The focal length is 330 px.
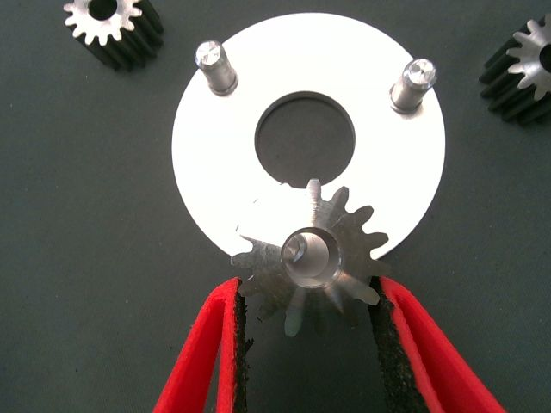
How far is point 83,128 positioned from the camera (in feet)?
0.590

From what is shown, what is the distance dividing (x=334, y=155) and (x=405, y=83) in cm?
4.6

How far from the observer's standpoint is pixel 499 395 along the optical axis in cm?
15.2

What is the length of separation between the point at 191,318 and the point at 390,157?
0.126 meters

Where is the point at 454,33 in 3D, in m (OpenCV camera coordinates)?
(0.093, -0.095, 0.173)

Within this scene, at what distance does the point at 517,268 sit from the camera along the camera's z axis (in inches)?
6.22

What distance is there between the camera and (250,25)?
0.596ft

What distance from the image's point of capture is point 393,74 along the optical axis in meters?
0.164

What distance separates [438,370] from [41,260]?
0.189 m

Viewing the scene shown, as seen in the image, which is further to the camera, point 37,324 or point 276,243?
point 37,324

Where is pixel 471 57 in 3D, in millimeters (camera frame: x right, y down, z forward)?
(101, -81, 171)

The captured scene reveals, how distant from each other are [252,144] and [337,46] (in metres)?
0.066

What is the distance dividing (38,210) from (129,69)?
9.1 cm

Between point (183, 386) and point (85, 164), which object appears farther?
point (85, 164)

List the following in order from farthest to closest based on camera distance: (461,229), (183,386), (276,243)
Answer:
(461,229)
(276,243)
(183,386)

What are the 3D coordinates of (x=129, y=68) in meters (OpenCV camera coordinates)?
(-0.082, -0.080, 0.181)

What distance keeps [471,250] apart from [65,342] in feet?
0.682

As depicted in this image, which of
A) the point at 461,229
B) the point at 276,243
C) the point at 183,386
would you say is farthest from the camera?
the point at 461,229

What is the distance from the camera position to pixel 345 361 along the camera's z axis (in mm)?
158

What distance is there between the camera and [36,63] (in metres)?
0.187

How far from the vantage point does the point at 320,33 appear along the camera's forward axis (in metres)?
0.169

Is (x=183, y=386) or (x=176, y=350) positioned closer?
(x=183, y=386)

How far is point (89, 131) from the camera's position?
7.07 inches
